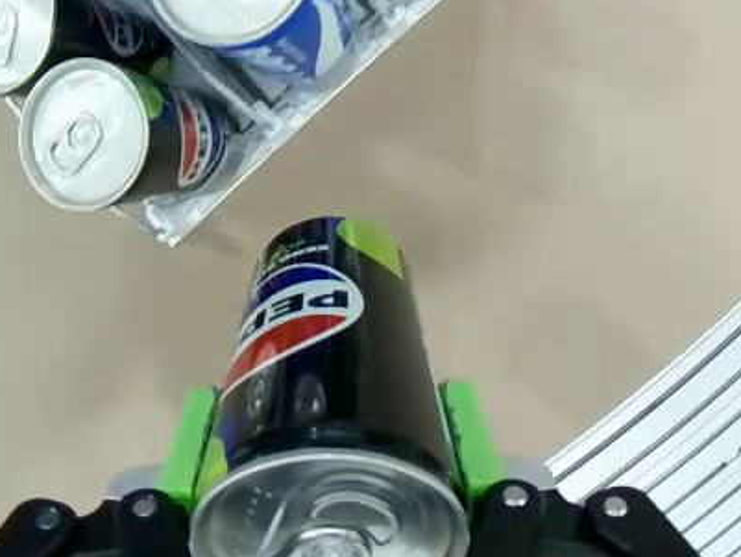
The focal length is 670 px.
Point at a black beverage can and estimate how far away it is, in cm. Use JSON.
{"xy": [327, 524], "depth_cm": 10.4}
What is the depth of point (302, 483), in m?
0.101
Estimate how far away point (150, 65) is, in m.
0.298
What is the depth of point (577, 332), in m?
0.322
